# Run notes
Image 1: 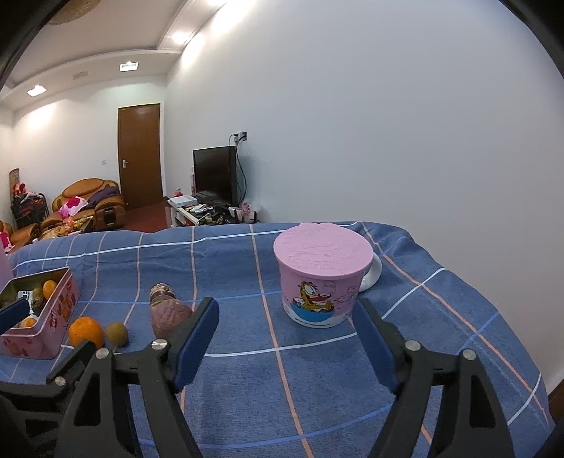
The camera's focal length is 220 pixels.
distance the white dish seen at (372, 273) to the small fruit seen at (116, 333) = 30.6 centimeters
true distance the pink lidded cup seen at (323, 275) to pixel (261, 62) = 163.3 centimeters
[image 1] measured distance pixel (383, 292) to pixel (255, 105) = 151.9 centimeters
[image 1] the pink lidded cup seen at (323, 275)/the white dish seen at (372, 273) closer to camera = the pink lidded cup
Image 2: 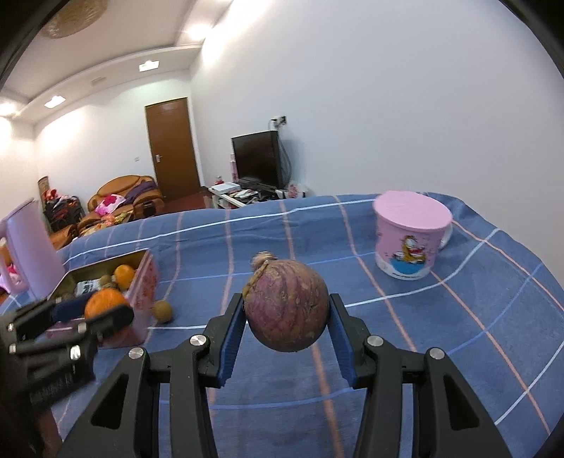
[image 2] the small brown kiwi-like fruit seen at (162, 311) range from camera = 21.0 centimeters
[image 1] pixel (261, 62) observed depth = 113.3 centimeters
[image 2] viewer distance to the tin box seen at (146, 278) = 24.6 centimeters
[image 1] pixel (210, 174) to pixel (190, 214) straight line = 37.6 centimeters
